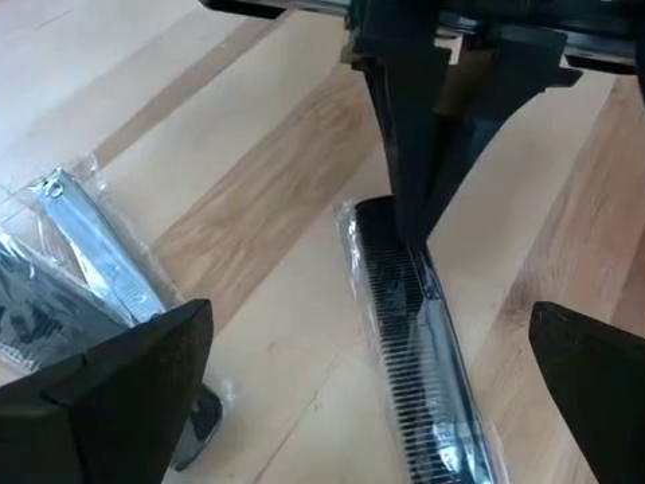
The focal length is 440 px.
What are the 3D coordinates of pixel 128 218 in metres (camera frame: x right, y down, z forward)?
(-0.082, -0.010, 0.186)

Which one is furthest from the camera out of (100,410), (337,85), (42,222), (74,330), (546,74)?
(337,85)

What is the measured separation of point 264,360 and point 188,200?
78mm

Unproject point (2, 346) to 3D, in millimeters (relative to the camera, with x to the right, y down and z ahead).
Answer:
(-114, 37, 156)

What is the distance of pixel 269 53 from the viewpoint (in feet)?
0.786

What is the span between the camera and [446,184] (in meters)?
0.162

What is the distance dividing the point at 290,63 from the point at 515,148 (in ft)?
0.418

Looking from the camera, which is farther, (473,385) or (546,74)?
(473,385)

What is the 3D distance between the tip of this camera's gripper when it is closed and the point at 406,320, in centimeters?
7.1

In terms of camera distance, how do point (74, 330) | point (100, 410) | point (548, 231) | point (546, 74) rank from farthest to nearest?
point (548, 231)
point (74, 330)
point (546, 74)
point (100, 410)

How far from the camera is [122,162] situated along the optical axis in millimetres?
199

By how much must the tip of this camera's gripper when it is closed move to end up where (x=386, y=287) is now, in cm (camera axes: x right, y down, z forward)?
(1.4, 0.0, 7.3)

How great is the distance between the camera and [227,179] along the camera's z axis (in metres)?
0.200

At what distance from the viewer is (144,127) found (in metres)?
0.209

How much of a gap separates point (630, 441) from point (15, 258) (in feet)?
0.648

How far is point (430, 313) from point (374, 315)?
0.076ft

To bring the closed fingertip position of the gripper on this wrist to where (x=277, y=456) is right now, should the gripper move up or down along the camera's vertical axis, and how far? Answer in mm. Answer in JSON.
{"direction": "down", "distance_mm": 55}

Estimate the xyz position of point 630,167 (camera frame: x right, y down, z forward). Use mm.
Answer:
(164, -40, 227)

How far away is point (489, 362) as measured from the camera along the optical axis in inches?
6.79

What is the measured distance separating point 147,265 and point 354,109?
0.127 meters

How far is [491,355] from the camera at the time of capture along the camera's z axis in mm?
174

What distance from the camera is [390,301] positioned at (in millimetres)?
179

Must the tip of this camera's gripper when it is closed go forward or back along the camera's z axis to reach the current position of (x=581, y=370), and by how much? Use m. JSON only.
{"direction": "back", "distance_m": 0.022}

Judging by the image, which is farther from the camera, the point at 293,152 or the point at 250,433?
the point at 293,152

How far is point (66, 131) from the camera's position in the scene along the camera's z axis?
0.204 m

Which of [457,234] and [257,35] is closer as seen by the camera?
[457,234]

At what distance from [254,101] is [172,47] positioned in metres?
0.057
